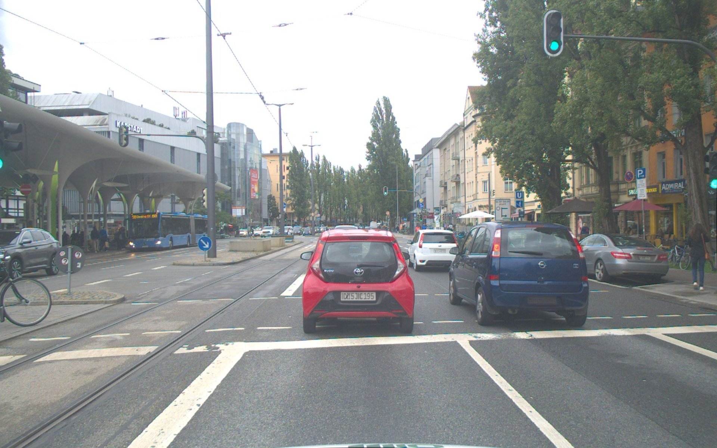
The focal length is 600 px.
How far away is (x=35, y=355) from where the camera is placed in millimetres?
7337

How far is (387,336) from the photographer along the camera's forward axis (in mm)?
8370

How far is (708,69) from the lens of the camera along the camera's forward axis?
13.3m

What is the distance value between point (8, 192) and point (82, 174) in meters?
29.8

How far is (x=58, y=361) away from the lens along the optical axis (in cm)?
696

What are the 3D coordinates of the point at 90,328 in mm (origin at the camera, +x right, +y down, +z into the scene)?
(-4283, 1614, 9421)

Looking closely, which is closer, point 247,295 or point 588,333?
point 588,333

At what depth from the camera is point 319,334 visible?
840 cm

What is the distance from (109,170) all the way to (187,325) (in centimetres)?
4236

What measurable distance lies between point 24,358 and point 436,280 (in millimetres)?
12305

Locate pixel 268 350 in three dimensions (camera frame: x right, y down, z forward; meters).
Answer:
(-1.19, 1.54, 7.49)

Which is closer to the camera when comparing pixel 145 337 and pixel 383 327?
pixel 145 337

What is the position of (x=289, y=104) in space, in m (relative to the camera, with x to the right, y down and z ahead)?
(-8.27, -12.18, 66.33)

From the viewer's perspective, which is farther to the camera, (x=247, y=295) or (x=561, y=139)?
(x=561, y=139)

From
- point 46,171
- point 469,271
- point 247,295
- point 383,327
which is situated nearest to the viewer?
point 383,327

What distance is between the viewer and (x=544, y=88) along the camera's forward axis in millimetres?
31471

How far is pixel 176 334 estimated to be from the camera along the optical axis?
8.61 m

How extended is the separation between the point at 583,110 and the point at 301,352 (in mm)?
20465

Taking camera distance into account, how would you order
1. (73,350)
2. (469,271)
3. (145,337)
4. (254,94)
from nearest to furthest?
1. (73,350)
2. (145,337)
3. (469,271)
4. (254,94)

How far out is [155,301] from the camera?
12.6 metres

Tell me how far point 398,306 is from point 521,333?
1.98 meters

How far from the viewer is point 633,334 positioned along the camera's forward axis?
29.0 feet

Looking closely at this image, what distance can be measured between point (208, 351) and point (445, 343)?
302cm
